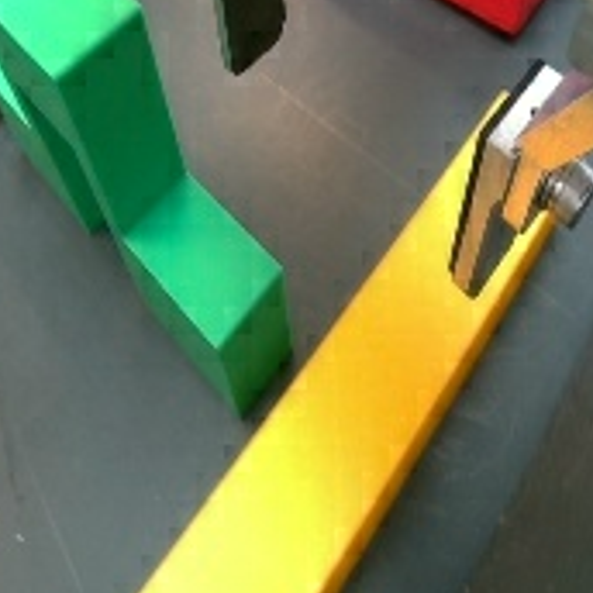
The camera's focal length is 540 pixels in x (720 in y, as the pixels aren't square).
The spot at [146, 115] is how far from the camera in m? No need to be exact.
0.17
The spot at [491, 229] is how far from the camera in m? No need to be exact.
0.12
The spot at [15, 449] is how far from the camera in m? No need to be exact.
0.21
